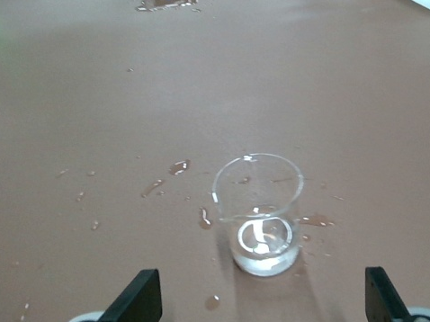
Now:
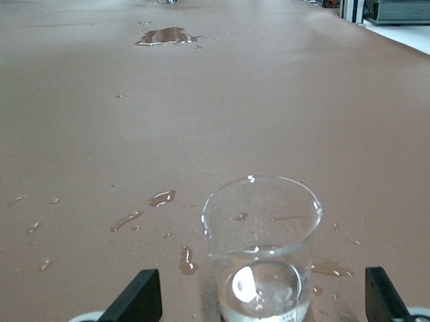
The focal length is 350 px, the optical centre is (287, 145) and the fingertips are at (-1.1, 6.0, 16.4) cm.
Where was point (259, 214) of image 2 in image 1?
[259, 178]
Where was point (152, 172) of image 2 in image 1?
[168, 143]
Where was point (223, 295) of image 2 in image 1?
[233, 245]
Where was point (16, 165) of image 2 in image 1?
[53, 143]
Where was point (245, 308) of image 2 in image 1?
[249, 253]
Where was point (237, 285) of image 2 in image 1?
[242, 238]
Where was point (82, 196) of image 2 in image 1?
[113, 168]
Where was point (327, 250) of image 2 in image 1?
[316, 205]
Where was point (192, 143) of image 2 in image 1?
[200, 115]
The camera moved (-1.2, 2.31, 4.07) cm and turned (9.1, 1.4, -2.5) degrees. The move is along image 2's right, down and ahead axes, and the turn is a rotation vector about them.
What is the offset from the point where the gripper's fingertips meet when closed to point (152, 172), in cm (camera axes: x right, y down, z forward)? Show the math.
Match in image 1: (168, 143)
Lens distortion: small
Without the rotation = (168, 143) rotated by (-9.1, -1.4, 2.5) degrees = (156, 194)
Disparity in y = 194 - 172 = 22 px
Pixels from centre = 194 - 145 = 49 px
Depth = (focal length · move down - pixels from centre · move ahead) / disparity = (350 · 2.31 - 49 · 4.07) / 22 = (808.5 - 199.43) / 22 = 609.07 / 22 = 27.7 cm
Right of the camera = (x - centre x) · depth / focal length = (152 - 287) · 27.7 / 350 = -10.7 cm
Down from the camera = (y - centre y) · depth / focal length = (172 - 145) · 27.7 / 350 = 2.1 cm
Offset = (right, down, depth) - fingertips = (-10.7, 2.1, 27.7) - (-1.1, 6.0, 16.4) = (-9.6, -3.9, 11.3) cm
Between the fingers? no
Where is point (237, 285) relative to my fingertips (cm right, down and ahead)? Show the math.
Match in image 1: (242, 238)
Lens distortion: small, but the point shifts too little to triangulate reliably
Estimated depth ≈ 17.6 cm
Right of the camera = (x - centre x) · depth / focal length = (237 - 287) · 17.6 / 350 = -2.5 cm
Down from the camera = (y - centre y) · depth / focal length = (285 - 145) · 17.6 / 350 = 7.0 cm
Offset = (right, down, depth) - fingertips = (-2.5, 7.0, 17.6) - (-1.1, 6.0, 16.4) = (-1.4, 1.0, 1.2) cm
Between the fingers? maybe
